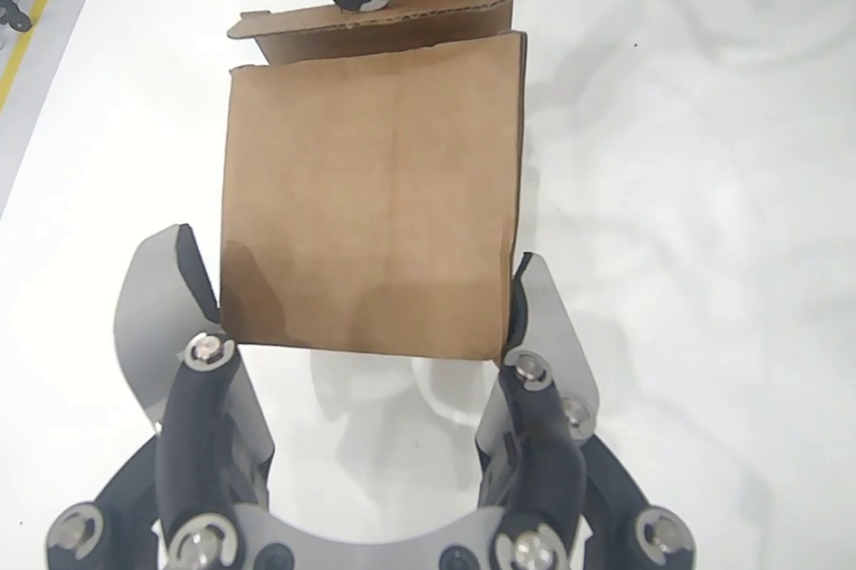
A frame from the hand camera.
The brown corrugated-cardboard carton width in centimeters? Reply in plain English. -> roughly 8.2 cm
